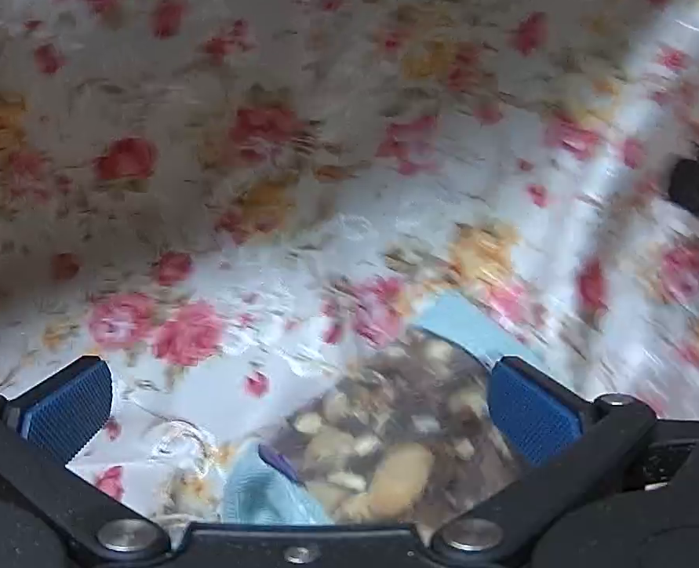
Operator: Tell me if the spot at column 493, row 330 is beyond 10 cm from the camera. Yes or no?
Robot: yes
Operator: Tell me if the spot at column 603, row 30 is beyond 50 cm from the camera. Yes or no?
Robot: no
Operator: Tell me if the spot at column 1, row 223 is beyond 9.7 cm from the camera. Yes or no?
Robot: yes
